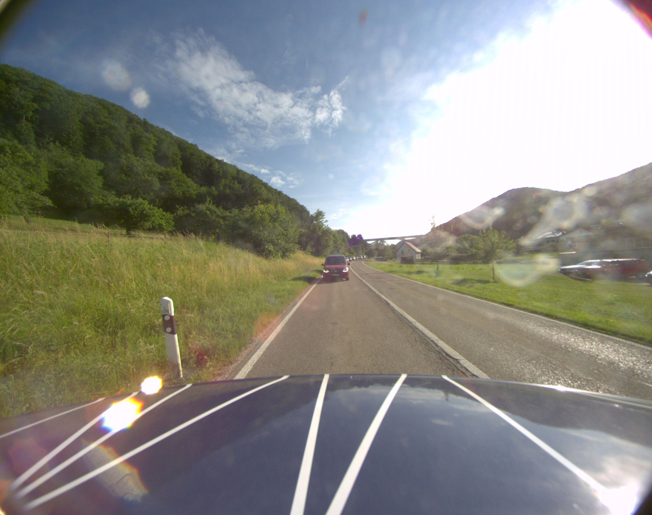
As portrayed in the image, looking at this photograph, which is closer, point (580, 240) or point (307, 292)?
point (307, 292)

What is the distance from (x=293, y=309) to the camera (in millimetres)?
7734

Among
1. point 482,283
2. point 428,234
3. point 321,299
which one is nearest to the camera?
point 321,299

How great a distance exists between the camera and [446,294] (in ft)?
31.1

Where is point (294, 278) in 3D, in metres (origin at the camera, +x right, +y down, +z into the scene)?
(-2.32, 1.31, 16.24)

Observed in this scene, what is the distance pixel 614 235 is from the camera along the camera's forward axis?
1330 inches

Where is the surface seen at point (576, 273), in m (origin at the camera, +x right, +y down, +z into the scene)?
(22.98, 1.27, 21.11)

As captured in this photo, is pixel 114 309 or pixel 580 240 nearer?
pixel 114 309

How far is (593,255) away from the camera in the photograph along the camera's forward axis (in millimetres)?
34511

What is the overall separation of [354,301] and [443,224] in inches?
914

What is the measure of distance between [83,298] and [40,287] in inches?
28.4

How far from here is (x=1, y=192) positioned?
53.1 ft

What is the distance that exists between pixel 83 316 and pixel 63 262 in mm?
2890

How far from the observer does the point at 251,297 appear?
8.68m

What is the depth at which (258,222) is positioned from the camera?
2203 centimetres

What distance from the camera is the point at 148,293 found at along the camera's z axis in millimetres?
6095

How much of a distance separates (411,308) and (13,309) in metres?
8.65

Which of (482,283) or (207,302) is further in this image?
(482,283)

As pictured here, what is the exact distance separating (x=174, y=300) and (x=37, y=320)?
91.0 inches

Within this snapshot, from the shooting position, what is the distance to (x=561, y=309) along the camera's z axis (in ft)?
24.5

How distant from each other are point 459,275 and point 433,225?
8513 millimetres

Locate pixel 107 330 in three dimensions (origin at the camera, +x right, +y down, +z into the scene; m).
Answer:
(-3.97, 1.26, 4.14)

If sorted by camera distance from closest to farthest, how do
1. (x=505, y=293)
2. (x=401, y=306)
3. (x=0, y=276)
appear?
(x=0, y=276), (x=401, y=306), (x=505, y=293)
